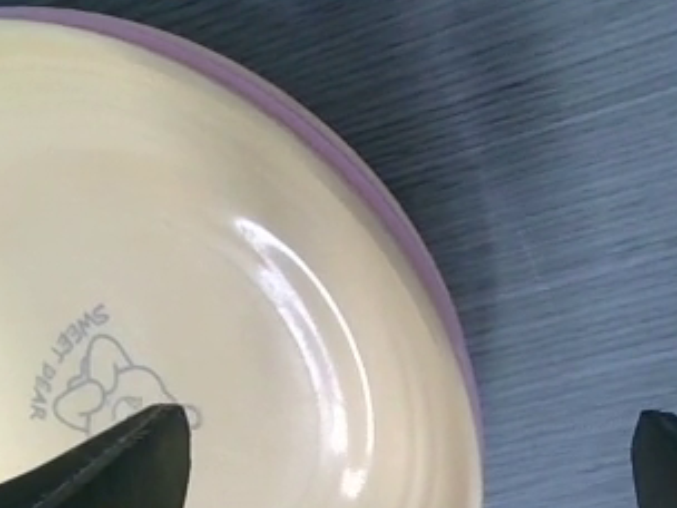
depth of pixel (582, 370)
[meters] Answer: It's roughly 0.23 meters from the lens.
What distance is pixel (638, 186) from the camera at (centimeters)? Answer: Somewhere near 21 centimeters.
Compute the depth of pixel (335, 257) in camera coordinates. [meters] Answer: About 0.21 meters.
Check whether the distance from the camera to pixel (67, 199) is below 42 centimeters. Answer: yes
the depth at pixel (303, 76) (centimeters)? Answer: I'd estimate 22 centimeters.
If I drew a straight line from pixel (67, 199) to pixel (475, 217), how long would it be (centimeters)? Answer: Around 10 centimeters, point to point.
